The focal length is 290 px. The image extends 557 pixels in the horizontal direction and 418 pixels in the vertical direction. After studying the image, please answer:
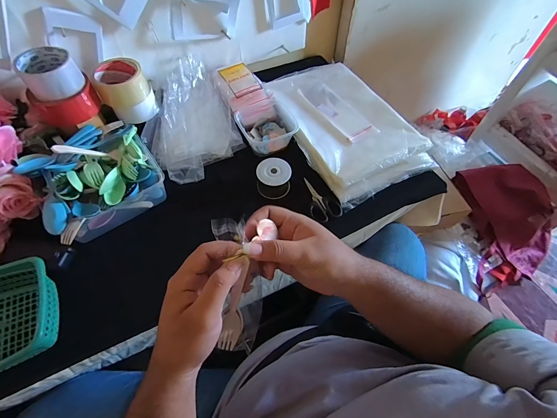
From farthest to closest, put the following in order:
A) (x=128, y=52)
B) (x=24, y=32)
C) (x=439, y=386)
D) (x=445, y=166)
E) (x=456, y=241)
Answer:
(x=445, y=166) → (x=456, y=241) → (x=128, y=52) → (x=24, y=32) → (x=439, y=386)

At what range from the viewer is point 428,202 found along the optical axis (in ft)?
2.451

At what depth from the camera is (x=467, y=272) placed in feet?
3.362

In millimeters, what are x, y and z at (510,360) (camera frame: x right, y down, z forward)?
(225, 147, 285)

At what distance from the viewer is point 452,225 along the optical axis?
1075mm

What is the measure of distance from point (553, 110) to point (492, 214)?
0.514 m

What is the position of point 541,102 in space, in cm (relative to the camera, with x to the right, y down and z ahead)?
(106.4, -43.2, 118.6)

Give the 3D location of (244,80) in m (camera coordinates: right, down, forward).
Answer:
(-0.079, -0.304, 0.689)

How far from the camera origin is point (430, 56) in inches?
56.20

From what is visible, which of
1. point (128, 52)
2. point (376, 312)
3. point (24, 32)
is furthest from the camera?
point (128, 52)

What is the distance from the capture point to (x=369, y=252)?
647 mm

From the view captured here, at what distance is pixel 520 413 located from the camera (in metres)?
0.208

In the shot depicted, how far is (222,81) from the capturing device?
683 mm

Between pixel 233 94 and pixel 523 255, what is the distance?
1.194 meters

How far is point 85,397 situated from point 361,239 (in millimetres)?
584

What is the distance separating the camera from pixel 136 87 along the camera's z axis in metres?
0.586

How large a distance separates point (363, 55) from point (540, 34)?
0.761 meters

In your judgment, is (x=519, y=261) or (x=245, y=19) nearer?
(x=245, y=19)

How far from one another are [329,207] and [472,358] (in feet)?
1.073

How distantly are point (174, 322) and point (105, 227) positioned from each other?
1.195ft

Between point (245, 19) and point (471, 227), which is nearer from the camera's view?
point (245, 19)

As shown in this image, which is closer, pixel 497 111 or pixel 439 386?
pixel 439 386

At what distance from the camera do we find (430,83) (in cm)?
156.1
